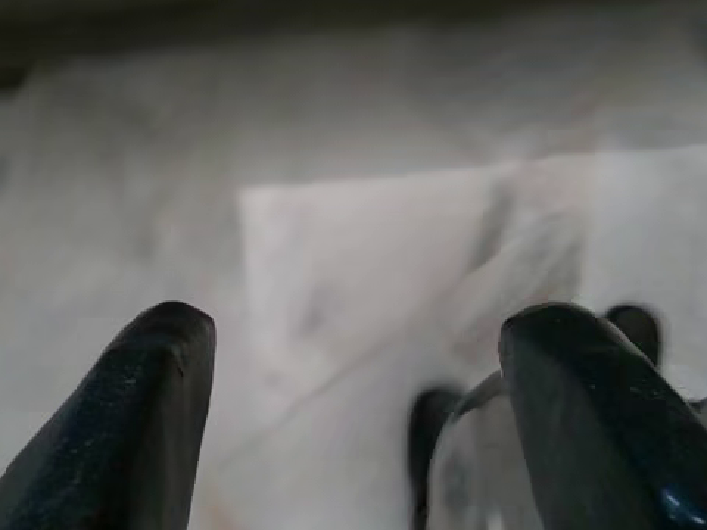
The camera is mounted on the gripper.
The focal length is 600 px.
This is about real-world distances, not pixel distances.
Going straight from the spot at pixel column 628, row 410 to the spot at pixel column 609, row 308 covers 61 cm.
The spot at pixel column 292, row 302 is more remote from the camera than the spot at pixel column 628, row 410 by 56 cm.
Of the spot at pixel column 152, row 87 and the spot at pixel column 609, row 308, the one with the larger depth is the spot at pixel column 152, row 87.
